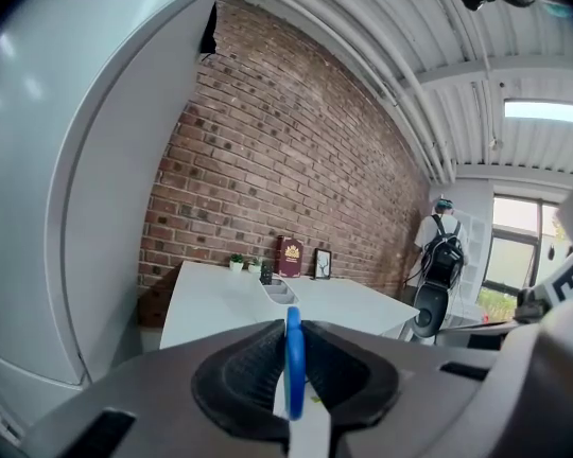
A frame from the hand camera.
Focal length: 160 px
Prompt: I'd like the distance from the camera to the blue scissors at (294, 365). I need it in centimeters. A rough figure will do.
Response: Around 8 cm.

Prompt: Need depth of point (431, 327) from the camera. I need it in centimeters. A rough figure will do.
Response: The camera is 90 cm from point (431, 327).

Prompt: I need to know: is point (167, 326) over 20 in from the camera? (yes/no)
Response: no

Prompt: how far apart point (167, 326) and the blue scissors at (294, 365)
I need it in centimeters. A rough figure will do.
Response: Estimated: 34 cm.

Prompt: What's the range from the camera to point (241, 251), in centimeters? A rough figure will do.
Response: Its depth is about 83 cm.

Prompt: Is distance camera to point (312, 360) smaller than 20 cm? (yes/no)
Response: yes

